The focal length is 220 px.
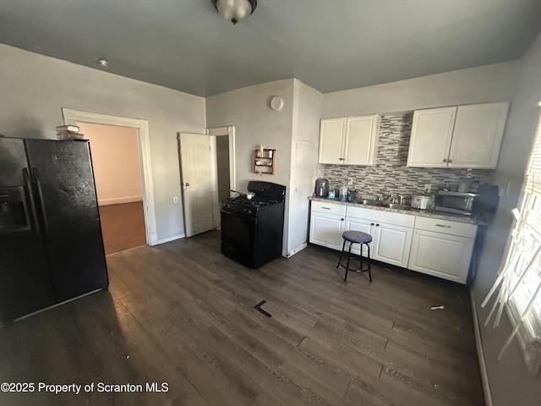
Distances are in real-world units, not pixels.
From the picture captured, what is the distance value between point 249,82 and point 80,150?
2.35m

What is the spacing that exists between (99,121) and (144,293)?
2450 mm

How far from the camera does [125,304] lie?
2.32 m

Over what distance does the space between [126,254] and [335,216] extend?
3369 mm

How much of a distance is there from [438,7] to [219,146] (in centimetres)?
408

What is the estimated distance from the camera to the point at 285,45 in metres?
2.17

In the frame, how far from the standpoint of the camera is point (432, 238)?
9.01 feet

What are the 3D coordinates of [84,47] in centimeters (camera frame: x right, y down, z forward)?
(-199, -166, 234)

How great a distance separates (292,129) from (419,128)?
168cm

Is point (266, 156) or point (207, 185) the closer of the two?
point (266, 156)

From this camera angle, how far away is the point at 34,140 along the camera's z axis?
2004 mm

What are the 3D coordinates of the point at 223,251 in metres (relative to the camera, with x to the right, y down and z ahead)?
(-0.74, 0.77, 3.47)

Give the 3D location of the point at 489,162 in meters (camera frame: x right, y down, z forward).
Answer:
(2.52, -0.46, 2.53)

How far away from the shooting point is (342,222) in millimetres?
3428

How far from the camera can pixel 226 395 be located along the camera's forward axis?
147cm

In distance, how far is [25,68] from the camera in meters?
2.46

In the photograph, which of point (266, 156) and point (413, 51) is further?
point (266, 156)

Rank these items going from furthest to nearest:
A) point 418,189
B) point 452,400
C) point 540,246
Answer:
point 418,189
point 452,400
point 540,246

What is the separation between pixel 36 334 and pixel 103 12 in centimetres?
277

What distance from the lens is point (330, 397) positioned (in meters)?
1.46

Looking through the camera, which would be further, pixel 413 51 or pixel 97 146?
pixel 97 146

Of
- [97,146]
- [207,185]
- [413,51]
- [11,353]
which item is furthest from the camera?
[97,146]

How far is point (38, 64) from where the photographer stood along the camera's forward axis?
252cm
